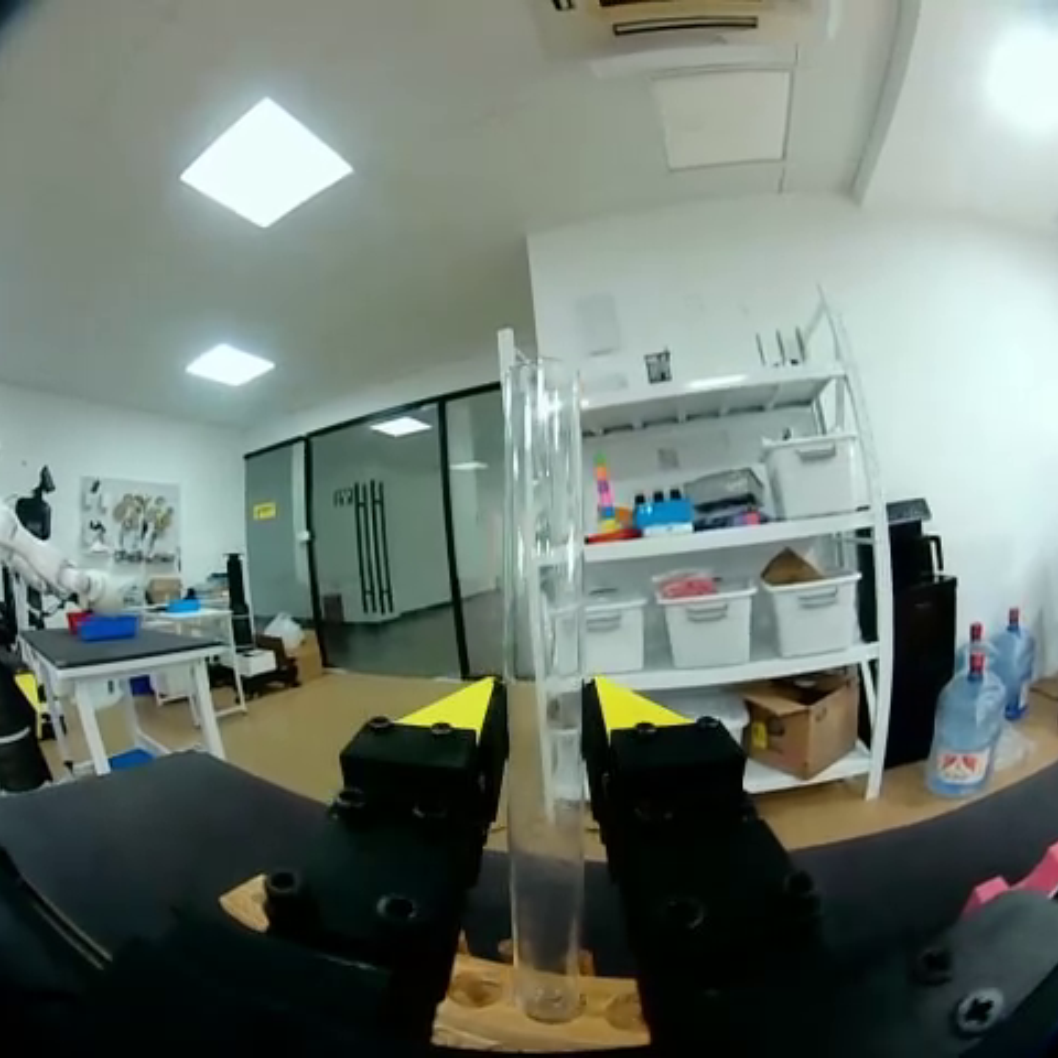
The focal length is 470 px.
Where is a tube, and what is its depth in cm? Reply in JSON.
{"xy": [541, 554], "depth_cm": 9.3}
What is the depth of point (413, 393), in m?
3.698
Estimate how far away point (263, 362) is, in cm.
314.1
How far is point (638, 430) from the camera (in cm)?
190.4
